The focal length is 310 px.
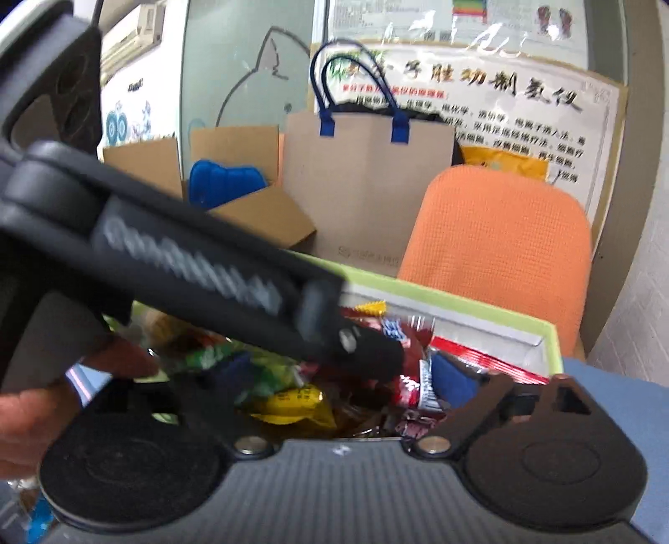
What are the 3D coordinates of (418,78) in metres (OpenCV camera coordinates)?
(0.215, -0.581, 0.756)

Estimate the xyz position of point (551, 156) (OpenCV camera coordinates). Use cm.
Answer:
(56.2, -33.4, 66.5)

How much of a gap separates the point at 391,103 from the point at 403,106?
0.27m

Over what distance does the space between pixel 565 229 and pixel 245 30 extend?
4.353 feet

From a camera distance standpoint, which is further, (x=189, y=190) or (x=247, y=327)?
(x=189, y=190)

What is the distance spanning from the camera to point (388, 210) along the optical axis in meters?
0.71

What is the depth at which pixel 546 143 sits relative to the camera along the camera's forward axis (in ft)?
2.15

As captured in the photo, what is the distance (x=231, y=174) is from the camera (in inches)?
30.28

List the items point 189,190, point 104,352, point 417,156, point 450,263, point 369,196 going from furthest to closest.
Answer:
point 189,190 > point 369,196 > point 417,156 > point 450,263 > point 104,352

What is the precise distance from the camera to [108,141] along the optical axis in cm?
179.2

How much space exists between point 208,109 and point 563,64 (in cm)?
140.5

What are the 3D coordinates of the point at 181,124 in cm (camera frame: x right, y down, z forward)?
(-83.8, -80.2, 131.4)

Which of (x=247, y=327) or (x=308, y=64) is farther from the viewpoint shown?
(x=308, y=64)

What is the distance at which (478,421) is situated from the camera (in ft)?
0.21

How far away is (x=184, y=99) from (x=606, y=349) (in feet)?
6.67

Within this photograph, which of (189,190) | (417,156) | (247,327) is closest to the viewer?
(247,327)

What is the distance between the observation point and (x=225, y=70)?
1070 millimetres

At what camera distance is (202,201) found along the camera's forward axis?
0.83 m

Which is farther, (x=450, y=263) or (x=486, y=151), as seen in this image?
(x=486, y=151)

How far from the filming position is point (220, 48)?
1029 mm

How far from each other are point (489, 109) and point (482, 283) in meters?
0.52

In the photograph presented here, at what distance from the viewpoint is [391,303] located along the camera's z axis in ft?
0.80

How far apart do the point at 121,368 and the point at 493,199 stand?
57.6cm
